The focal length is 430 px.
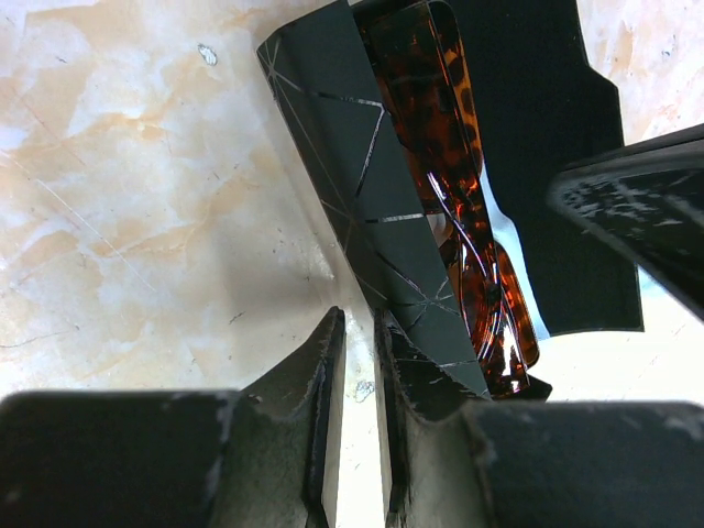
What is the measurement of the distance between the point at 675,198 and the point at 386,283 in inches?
3.19

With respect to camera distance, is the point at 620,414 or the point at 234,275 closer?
the point at 620,414

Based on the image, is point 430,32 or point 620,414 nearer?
point 620,414

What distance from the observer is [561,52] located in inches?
5.89

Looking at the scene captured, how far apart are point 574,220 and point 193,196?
0.120m

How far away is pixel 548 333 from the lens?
0.664ft

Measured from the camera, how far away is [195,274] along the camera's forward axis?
0.438 feet

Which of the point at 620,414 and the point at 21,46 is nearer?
the point at 620,414

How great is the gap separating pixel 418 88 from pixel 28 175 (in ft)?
0.368

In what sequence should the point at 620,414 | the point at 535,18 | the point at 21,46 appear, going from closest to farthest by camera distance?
the point at 620,414, the point at 21,46, the point at 535,18

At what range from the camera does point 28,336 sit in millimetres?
117

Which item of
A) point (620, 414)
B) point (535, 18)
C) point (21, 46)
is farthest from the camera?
point (535, 18)

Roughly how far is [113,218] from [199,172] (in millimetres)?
27

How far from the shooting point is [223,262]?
0.137 meters

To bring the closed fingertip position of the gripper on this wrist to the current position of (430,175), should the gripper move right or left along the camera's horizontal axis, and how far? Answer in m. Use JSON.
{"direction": "right", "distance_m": 0.024}

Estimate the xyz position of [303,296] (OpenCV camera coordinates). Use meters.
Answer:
(-0.019, 0.011, 0.152)

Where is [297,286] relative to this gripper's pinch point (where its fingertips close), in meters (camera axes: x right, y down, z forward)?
(-0.022, -0.012, 0.001)

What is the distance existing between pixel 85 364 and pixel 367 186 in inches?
3.84

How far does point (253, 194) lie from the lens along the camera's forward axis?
0.137m

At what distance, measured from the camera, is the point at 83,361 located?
0.124 meters

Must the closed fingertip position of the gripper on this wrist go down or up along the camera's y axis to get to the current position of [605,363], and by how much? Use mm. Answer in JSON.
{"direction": "down", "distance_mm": 38}

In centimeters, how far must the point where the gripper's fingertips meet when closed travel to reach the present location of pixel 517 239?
8.0

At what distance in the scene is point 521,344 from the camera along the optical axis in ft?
0.566

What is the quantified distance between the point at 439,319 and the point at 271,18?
0.107 meters

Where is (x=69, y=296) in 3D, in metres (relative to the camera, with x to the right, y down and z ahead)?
(-0.081, 0.009, 0.119)

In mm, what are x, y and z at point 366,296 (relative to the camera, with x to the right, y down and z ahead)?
(3, 11, 146)

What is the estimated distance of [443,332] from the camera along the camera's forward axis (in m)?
0.143
